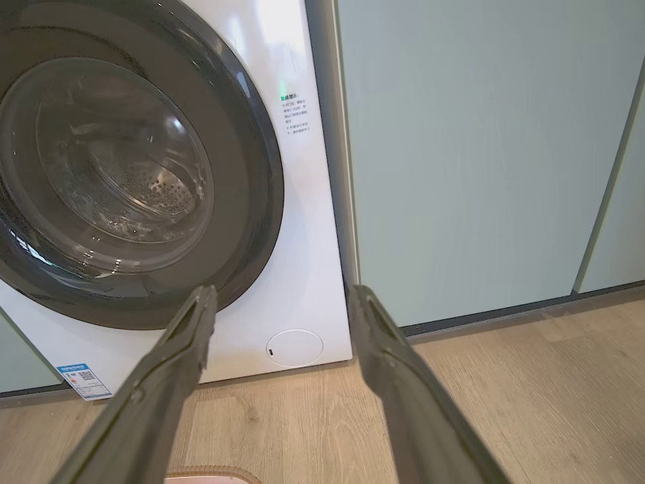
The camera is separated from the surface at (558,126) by 0.537 m.
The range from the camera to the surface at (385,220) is 0.558 m.
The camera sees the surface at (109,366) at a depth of 0.620 m.
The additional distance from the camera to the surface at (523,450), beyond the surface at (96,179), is 0.099 m.
